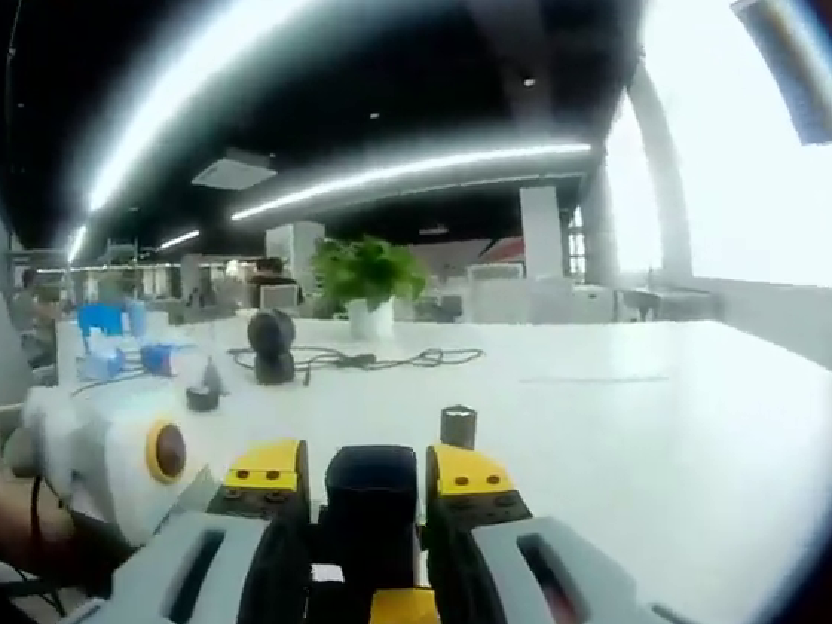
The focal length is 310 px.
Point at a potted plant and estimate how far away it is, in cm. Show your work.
Location: (370, 271)
Opposite edges: (334, 305), (407, 249)
Apparent size = sqrt((407 - 334)**2 + (305 - 249)**2) = 92 px
Real size ~ 26.6 cm
Depth = focal length * real size / apparent size = 310 * 26.6 / 92 = 89.6 cm
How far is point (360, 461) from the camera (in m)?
0.09
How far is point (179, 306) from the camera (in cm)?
443.6
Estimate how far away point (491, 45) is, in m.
1.72
